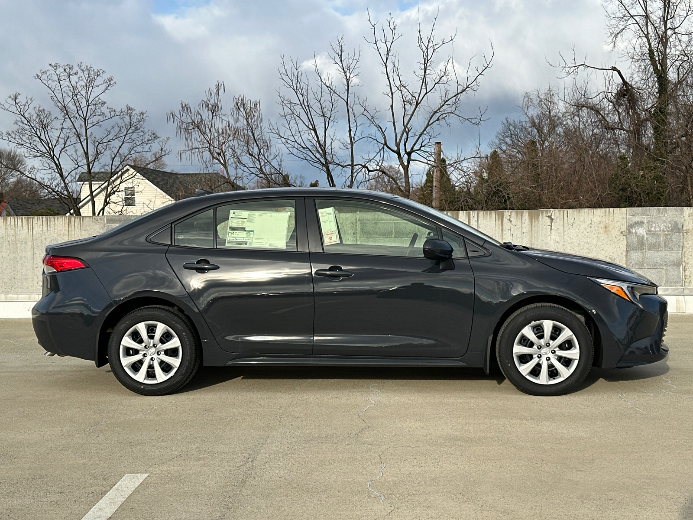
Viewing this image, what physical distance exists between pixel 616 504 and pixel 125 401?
3.71 metres

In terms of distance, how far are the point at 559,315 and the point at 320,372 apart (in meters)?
2.24

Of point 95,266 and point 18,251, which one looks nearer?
point 95,266

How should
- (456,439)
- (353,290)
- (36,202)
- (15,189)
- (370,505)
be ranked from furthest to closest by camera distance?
(15,189) → (36,202) → (353,290) → (456,439) → (370,505)

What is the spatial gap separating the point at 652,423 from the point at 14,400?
484cm

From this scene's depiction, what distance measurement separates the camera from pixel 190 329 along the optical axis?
541 cm

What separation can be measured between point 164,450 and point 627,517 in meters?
2.62

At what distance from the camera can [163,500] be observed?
334cm

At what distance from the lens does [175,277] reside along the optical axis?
5402mm

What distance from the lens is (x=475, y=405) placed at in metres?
5.03

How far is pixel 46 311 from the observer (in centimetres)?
551

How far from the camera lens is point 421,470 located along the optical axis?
12.2 feet

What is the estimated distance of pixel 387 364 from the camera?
532 cm

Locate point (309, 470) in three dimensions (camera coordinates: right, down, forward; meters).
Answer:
(-0.21, 1.18, 3.75)

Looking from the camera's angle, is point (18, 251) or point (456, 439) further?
point (18, 251)

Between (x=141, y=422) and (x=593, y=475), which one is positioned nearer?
(x=593, y=475)

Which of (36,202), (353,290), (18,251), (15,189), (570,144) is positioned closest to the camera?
(353,290)

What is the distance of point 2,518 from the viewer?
3.16m

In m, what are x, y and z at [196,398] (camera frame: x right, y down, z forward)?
(-1.21, 1.12, 5.39)

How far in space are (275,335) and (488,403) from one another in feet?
5.74

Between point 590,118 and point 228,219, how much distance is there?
19.5m

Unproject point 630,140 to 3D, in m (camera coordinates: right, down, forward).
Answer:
(9.41, -3.95, 22.09)

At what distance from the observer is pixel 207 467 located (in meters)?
3.80
